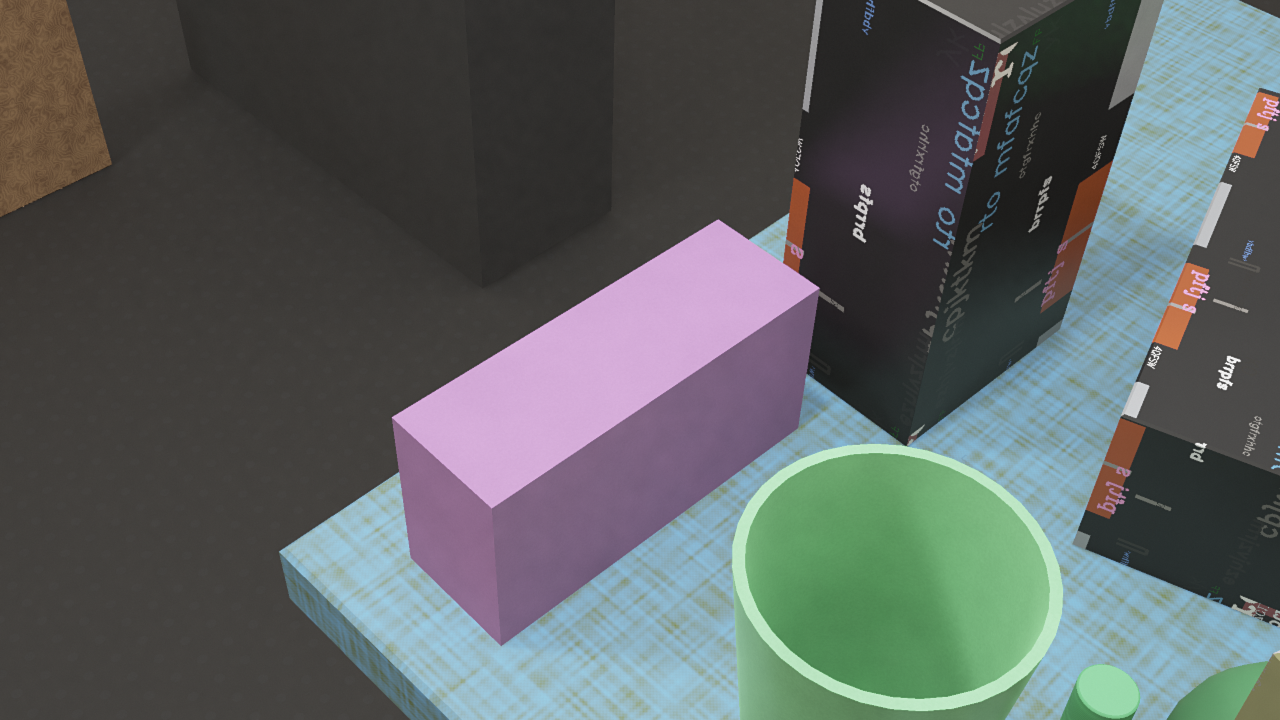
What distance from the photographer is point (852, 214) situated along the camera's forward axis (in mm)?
488

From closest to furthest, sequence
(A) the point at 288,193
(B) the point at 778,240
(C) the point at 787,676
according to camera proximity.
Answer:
(C) the point at 787,676, (B) the point at 778,240, (A) the point at 288,193

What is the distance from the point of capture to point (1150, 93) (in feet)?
2.245

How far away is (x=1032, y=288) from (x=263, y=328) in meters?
1.273

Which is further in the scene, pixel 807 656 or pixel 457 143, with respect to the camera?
pixel 457 143

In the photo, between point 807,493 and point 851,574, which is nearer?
point 807,493

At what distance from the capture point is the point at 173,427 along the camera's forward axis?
1561 mm

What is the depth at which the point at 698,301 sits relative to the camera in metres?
0.477

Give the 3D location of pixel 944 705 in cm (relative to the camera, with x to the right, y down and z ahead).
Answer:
(6.6, 7.5, 32.3)

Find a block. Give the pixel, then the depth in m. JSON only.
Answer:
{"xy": [603, 426], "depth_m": 0.438}

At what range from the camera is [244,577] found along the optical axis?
4.686ft

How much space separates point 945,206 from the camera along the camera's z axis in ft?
1.488

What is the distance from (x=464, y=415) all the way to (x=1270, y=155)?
31.6 centimetres

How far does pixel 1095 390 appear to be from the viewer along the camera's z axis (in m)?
0.549

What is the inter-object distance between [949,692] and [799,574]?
5.5 cm

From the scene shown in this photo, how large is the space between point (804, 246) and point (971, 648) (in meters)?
0.171

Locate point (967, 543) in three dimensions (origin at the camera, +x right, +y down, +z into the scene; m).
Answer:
(0.083, 0.047, 0.380)

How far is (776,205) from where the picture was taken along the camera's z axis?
1.848m
